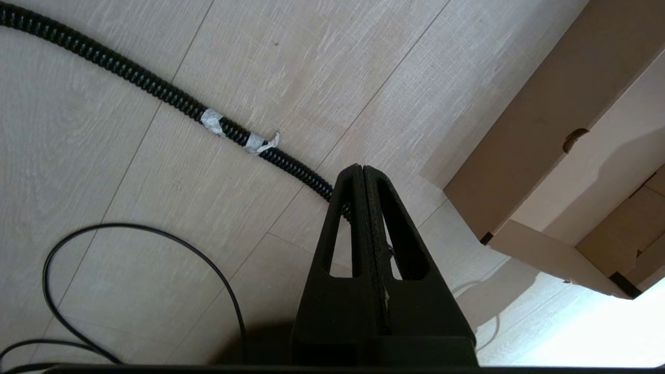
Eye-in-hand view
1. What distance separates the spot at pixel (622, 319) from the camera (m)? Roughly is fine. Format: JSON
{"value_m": 0.76}
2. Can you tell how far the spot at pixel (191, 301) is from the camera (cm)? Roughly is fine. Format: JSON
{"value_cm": 58}
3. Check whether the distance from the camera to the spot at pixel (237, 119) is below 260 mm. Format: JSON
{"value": false}
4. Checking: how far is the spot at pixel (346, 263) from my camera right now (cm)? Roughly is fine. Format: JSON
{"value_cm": 54}
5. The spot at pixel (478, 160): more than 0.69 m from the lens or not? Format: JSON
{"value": false}
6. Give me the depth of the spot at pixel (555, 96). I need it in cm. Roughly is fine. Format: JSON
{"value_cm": 38}
